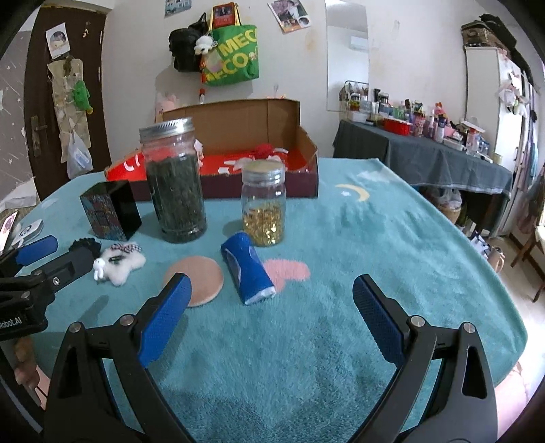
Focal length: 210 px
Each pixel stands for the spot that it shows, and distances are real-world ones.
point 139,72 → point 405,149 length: 1723mm
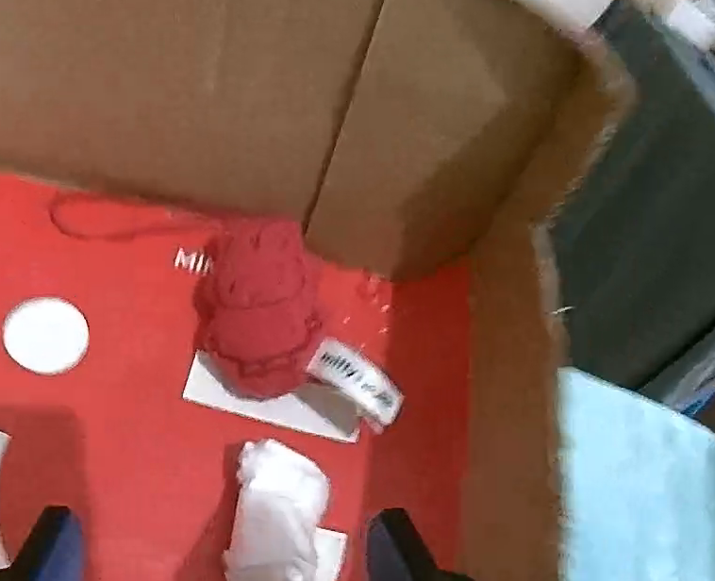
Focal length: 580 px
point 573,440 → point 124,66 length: 242mm
